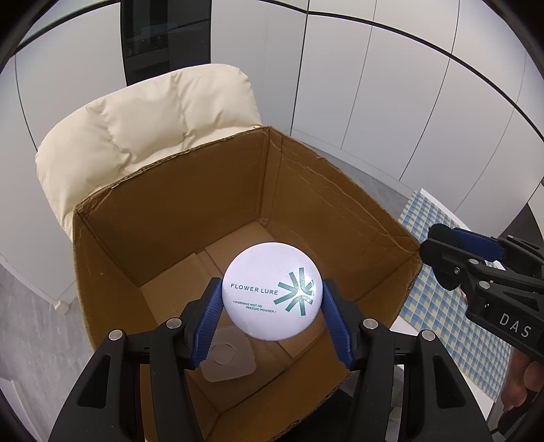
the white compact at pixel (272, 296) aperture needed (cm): 6
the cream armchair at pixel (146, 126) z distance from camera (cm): 33
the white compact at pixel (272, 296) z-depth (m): 0.11
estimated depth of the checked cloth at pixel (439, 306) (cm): 30
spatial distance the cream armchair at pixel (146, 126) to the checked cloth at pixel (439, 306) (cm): 70
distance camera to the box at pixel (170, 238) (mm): 303
